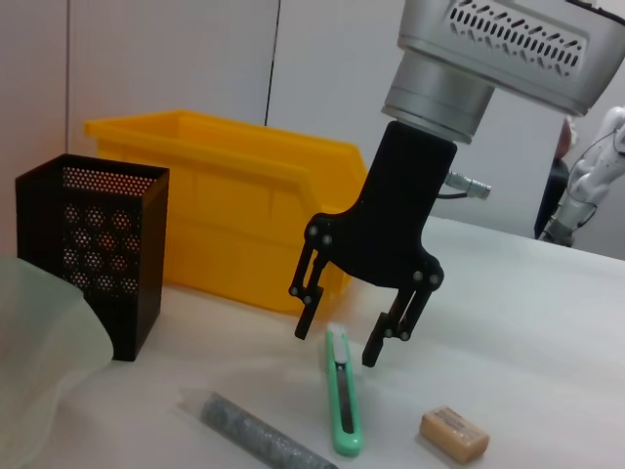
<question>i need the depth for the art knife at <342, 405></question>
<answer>34.7 cm</answer>
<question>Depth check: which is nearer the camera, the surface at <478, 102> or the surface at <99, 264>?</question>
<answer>the surface at <478, 102></answer>
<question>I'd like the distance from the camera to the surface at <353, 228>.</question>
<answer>32.7 cm</answer>
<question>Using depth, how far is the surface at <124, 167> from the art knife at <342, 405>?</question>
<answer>21.1 cm</answer>
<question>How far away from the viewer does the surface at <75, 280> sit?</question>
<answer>35.5 cm</answer>
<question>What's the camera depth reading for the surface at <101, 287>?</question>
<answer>35.5 cm</answer>
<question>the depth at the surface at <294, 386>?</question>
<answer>37.2 cm</answer>
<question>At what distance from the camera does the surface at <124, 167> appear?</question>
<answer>40.2 cm</answer>
